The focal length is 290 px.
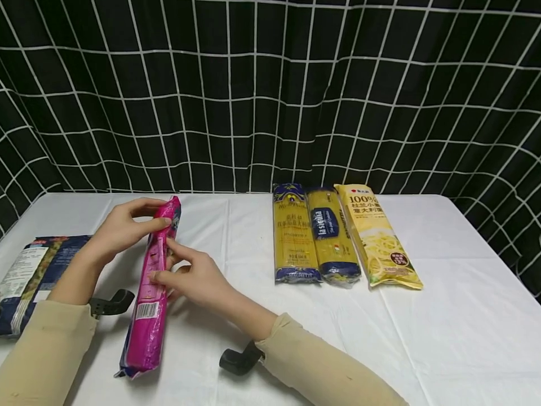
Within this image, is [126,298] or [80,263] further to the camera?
[126,298]

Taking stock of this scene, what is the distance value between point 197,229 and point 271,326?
1.058 ft

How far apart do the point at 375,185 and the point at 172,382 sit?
1.991ft

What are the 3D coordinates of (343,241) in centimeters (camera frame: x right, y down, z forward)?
(14.0, 8.2, 57.7)

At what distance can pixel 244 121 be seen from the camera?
603mm

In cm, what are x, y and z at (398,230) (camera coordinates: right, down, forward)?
(27.2, 6.5, 64.6)

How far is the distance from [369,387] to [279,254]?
0.892 ft

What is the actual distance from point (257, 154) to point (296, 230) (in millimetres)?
214

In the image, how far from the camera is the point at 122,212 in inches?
17.16

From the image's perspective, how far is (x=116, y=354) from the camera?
41.5 centimetres

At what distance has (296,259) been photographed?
1.792 feet

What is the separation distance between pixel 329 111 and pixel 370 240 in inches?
11.91

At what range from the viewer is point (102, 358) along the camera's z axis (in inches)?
16.10

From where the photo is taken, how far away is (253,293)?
19.97 inches

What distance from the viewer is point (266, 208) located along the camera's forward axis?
0.691m

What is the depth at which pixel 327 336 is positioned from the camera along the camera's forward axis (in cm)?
46.6

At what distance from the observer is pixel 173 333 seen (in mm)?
452

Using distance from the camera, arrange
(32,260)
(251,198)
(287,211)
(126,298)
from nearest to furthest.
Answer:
(126,298)
(32,260)
(287,211)
(251,198)

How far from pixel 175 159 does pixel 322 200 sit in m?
0.349

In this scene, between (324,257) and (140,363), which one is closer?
(140,363)

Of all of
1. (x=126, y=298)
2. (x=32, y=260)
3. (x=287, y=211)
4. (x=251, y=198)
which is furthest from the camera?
(x=251, y=198)

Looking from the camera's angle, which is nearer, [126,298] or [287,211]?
[126,298]

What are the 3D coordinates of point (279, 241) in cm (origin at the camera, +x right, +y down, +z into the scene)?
(1.8, 8.4, 58.5)
